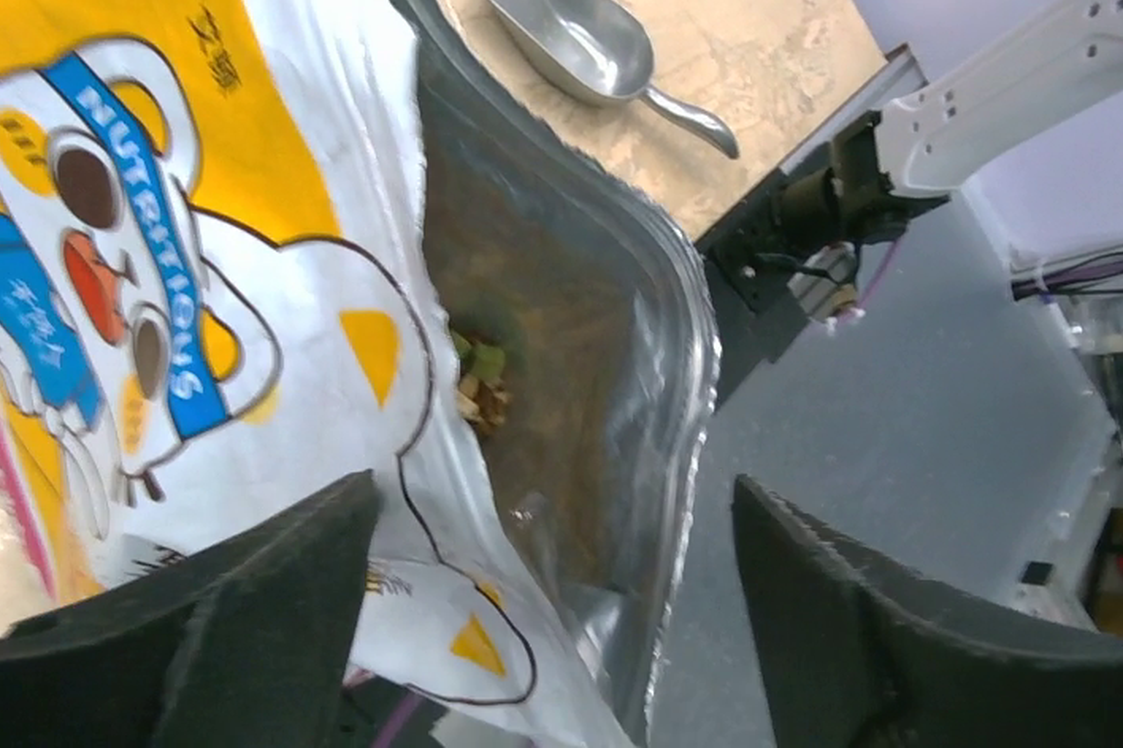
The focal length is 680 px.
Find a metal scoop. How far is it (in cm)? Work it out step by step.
Position in the image: (584, 43)
Edge pixels: (582, 100), (647, 35)
Size in the image = √((647 - 582)² + (100 - 35)²) = 92 px
Real size ≈ 7.3 cm
Distance from the camera = focal length · real size / size in the image = 680 · 7.3 / 92 = 54.0 cm
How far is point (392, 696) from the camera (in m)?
0.403
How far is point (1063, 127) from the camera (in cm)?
68.6
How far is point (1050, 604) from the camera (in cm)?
72.3
